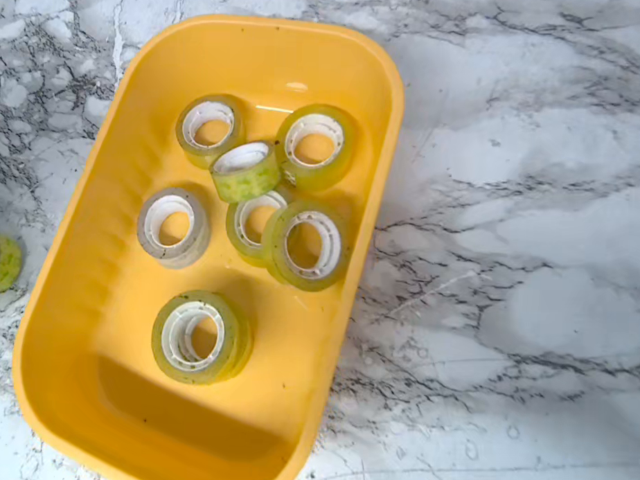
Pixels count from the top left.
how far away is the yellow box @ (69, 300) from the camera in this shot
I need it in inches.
9.8 in.
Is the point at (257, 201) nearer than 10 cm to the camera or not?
Nope.
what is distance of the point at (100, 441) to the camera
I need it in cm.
22.3 cm.
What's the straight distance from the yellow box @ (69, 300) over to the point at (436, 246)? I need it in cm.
21.9 cm.
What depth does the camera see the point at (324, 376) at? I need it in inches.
8.1 in.
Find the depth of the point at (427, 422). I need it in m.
0.263 m.
